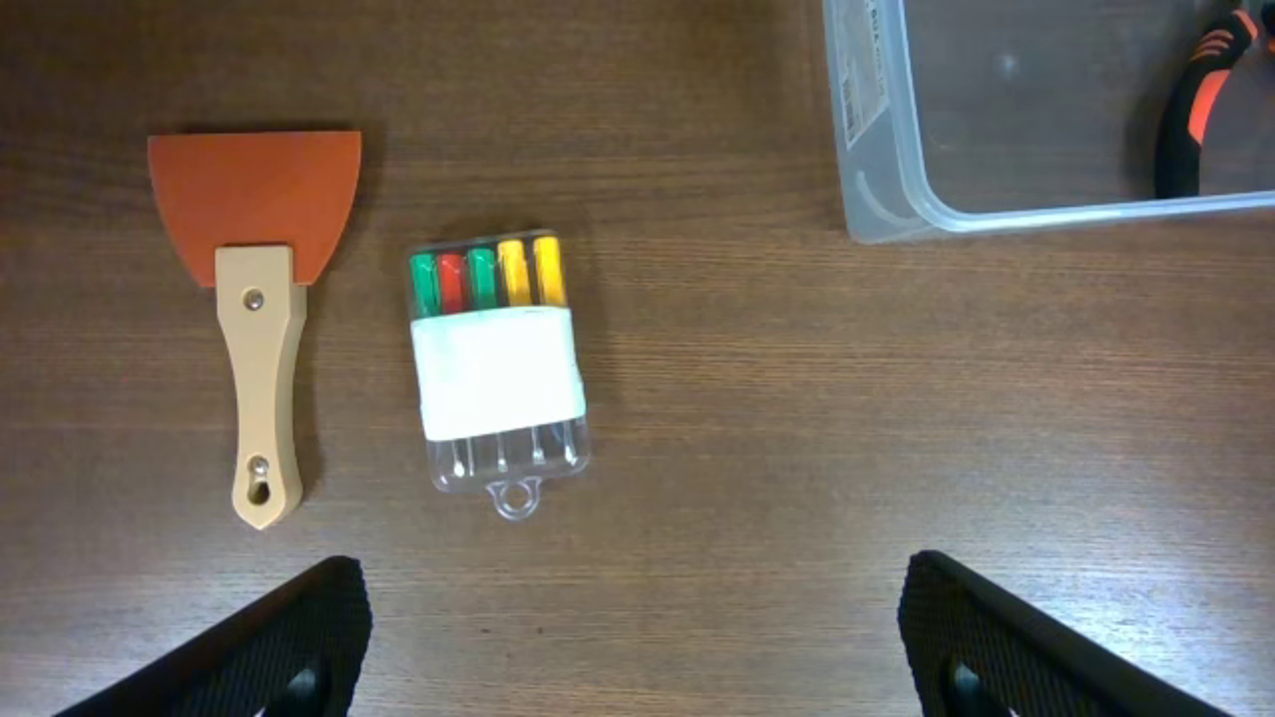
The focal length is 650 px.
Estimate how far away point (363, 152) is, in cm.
30.8
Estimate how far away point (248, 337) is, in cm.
29.1
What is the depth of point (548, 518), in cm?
30.9
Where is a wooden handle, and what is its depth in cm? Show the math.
Pixel: (259, 295)
Opposite edges: (258, 248), (273, 522)
Apparent size = √((273 - 258)² + (522 - 248)²) = 274 px
Real size ≈ 12.5 cm
Depth = focal length × real size / apparent size = 650 × 12.5 / 274 = 29.7 cm
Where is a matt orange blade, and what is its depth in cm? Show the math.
Pixel: (250, 188)
Opposite edges: (161, 210), (352, 206)
Apparent size = √((352 - 161)² + (210 - 206)²) = 191 px
Real size ≈ 8.8 cm
Depth = focal length × real size / apparent size = 650 × 8.8 / 191 = 29.9 cm
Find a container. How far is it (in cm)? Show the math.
Pixel: (493, 345)
Opposite edges: (480, 238), (518, 518)
Apparent size = √((518 - 480)² + (518 - 238)²) = 283 px
Real size ≈ 13.2 cm
Depth = focal length × real size / apparent size = 650 × 13.2 / 283 = 30.3 cm
